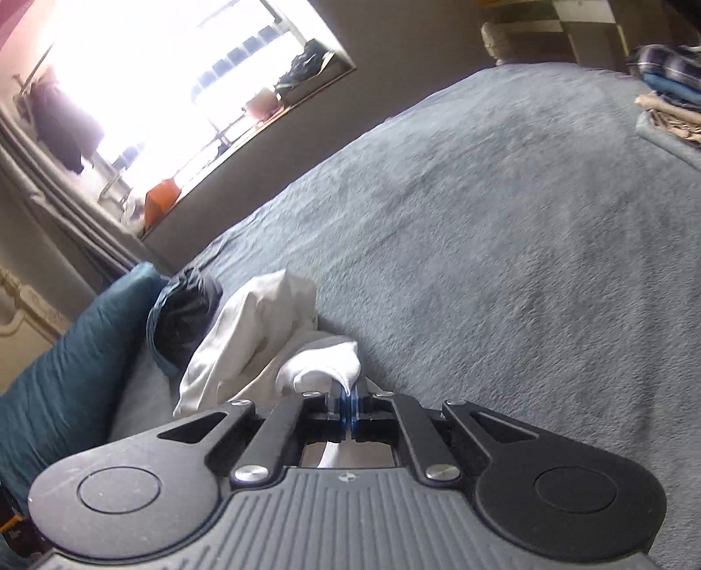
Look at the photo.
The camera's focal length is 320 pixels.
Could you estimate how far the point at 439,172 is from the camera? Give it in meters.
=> About 0.497 meters from the camera.
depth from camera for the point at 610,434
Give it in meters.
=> Somewhere near 0.155 meters.
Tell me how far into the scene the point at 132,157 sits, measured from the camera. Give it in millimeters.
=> I'd say 1860 millimeters.
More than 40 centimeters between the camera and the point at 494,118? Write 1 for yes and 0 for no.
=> 1
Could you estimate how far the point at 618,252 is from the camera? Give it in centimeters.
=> Its depth is about 23.2 centimeters.
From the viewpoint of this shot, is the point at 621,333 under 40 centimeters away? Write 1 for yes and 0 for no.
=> 1
